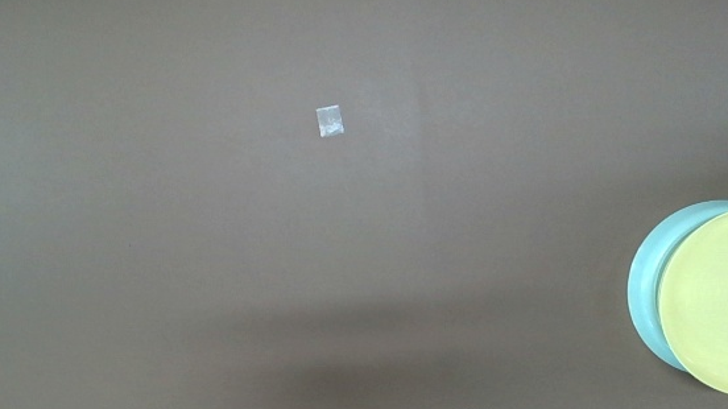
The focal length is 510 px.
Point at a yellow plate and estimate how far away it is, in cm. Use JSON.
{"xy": [710, 277], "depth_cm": 46.5}
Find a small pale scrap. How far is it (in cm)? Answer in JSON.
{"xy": [329, 116], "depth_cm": 52.3}
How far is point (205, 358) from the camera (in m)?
0.55
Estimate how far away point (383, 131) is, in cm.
52.2
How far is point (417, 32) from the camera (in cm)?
51.2
